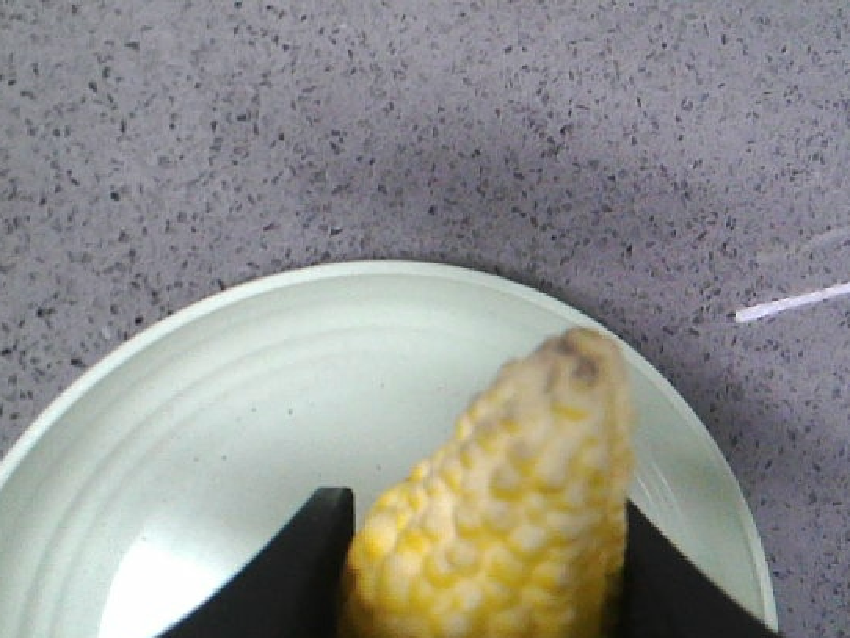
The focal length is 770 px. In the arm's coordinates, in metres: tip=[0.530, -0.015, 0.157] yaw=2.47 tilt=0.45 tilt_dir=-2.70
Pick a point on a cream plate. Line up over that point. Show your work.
Cream plate: at (295, 383)
Where the gripper would land: (476, 544)
Error right in the image ≈ -0.029 m
Error up in the image ≈ 0.023 m
Image right, in the arm's axes = (cos(yaw), sin(yaw)) = (cos(2.47), sin(2.47)) = (-0.783, 0.622)
Image up, in the arm's axes = (-sin(yaw), cos(yaw)) = (-0.622, -0.783)
Move = error right × image right + error up × image up = -0.029 × (-0.783, 0.622) + 0.023 × (-0.622, -0.783) = (0.008, -0.036) m
New position = tip + move = (0.530, -0.015) + (0.008, -0.036) = (0.538, -0.051) m
Length of the move = √(0.008² + (-0.036)²) = 0.037 m
Lined up before the move (within 0.02 m)? 0.037 ≥ 0.02, so no
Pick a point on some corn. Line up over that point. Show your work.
Corn: at (483, 579)
Where the gripper would land: (476, 544)
Error right in the image ≈ -0.007 m
Error up in the image ≈ 0.003 m
Image right, in the arm's axes = (cos(yaw), sin(yaw)) = (cos(2.47), sin(2.47)) = (-0.783, 0.622)
Image up, in the arm's axes = (-sin(yaw), cos(yaw)) = (-0.622, -0.783)
Move = error right × image right + error up × image up = -0.007 × (-0.783, 0.622) + 0.003 × (-0.622, -0.783) = (0.004, -0.007) m
New position = tip + move = (0.530, -0.015) + (0.004, -0.007) = (0.534, -0.022) m
Length of the move = √(0.004² + (-0.007)²) = 0.008 m
Lined up before the move (within 0.02 m)? 0.008 < 0.02, so yes
